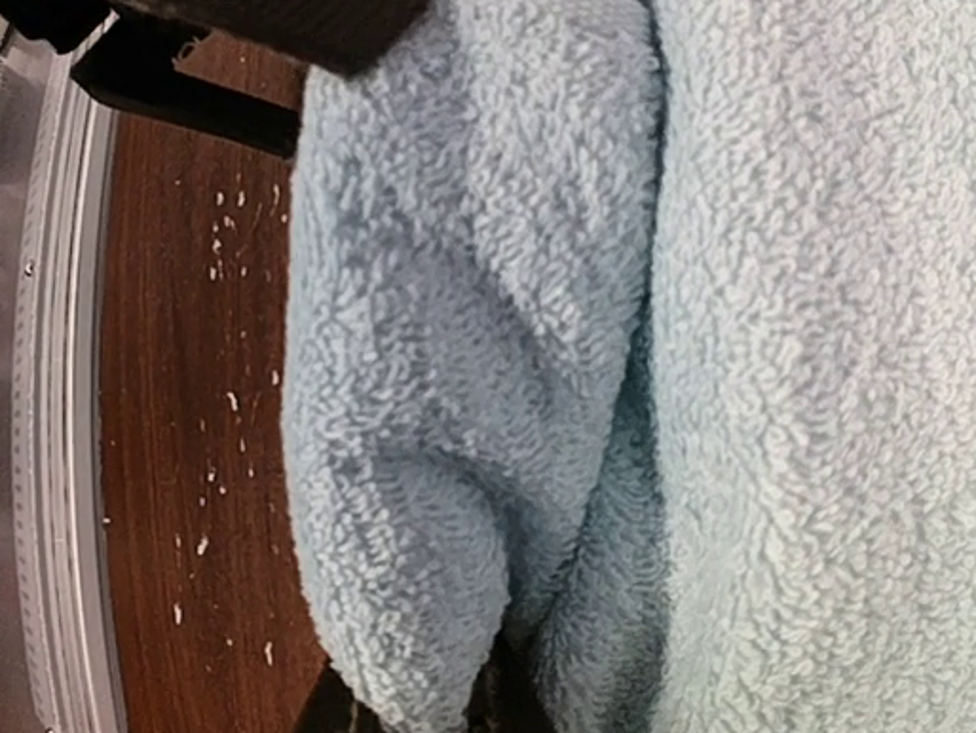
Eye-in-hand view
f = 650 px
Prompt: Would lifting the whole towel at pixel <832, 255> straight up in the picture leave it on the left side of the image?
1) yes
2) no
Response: 2

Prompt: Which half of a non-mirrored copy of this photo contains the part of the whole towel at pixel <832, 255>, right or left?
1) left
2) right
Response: 2

